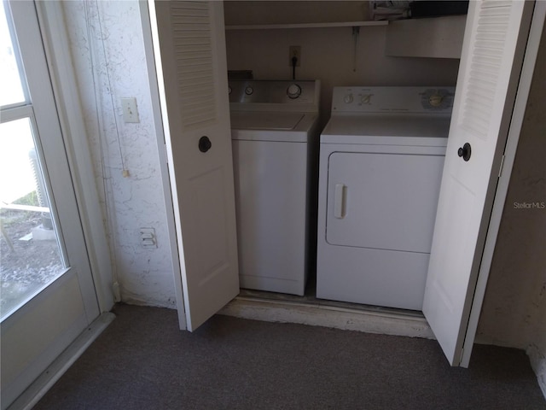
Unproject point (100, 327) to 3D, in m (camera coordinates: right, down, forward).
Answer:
(-0.88, 0.62, 2.01)

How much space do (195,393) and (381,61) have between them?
2016mm

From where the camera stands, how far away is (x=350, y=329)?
6.49 ft

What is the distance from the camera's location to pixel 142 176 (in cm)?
189

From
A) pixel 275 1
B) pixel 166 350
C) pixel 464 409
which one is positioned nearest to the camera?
pixel 464 409

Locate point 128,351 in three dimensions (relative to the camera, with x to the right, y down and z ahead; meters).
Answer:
(-0.69, 0.69, 1.87)

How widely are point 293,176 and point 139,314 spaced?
112 centimetres

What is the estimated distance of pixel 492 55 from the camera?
1274 millimetres

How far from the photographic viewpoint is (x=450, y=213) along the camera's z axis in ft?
5.28

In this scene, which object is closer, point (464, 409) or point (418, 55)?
point (464, 409)

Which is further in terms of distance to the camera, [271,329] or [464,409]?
[271,329]

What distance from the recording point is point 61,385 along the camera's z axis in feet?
5.53

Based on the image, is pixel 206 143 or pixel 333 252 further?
pixel 333 252

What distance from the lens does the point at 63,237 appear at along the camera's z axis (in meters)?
1.82

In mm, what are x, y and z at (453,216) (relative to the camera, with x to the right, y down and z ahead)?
(720, 46, 1576)

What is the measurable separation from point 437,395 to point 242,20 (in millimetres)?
2261

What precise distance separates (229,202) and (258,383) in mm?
823

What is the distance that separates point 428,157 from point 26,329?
6.02 feet

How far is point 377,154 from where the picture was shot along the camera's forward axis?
1.75m

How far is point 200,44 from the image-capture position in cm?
156

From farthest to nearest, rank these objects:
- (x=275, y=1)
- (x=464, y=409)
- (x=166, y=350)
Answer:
(x=275, y=1) → (x=166, y=350) → (x=464, y=409)

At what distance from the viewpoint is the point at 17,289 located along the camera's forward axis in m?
1.61

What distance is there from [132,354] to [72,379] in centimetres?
26
